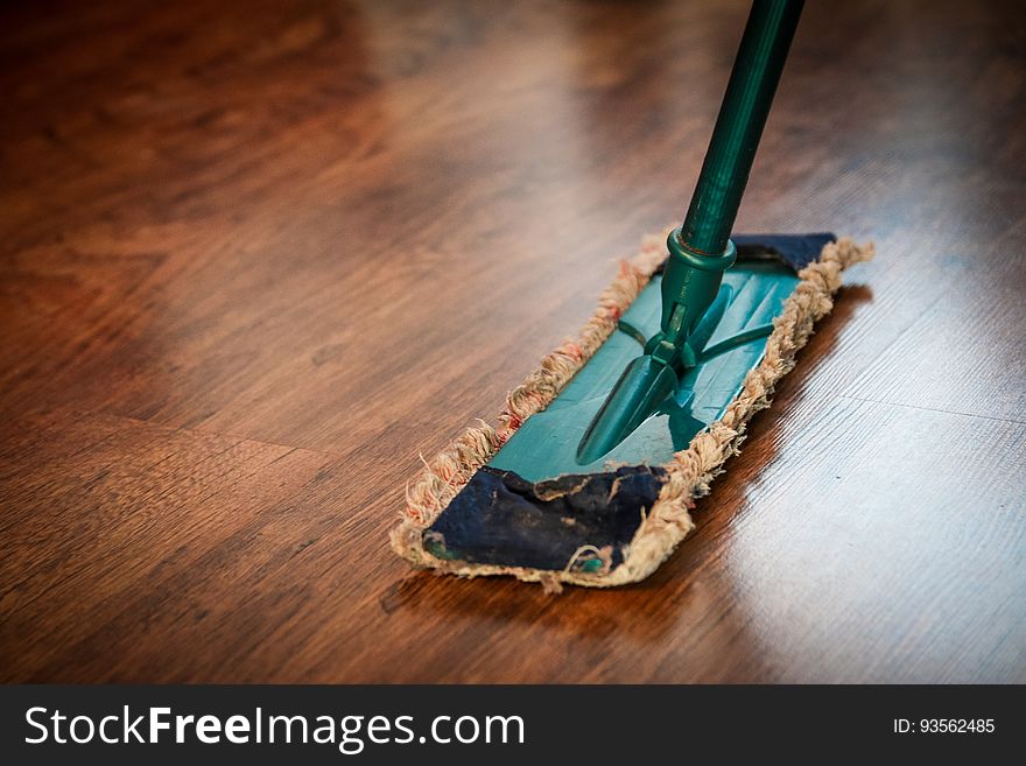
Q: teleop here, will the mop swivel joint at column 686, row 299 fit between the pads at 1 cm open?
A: no
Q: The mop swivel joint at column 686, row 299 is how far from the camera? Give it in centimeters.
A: 106.2 cm
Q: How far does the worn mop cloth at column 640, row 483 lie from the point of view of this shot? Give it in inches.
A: 37.9 in
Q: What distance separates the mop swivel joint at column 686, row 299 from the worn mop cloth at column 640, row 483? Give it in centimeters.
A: 14.3 cm
